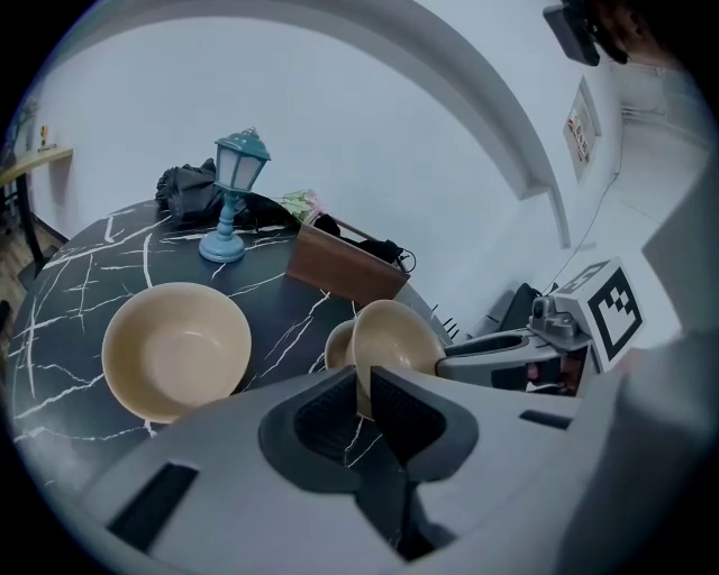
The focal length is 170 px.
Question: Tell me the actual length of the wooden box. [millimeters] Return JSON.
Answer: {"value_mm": 194}

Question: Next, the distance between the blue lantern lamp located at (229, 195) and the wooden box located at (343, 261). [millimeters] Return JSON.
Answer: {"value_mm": 194}

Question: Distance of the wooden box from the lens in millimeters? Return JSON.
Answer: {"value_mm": 265}

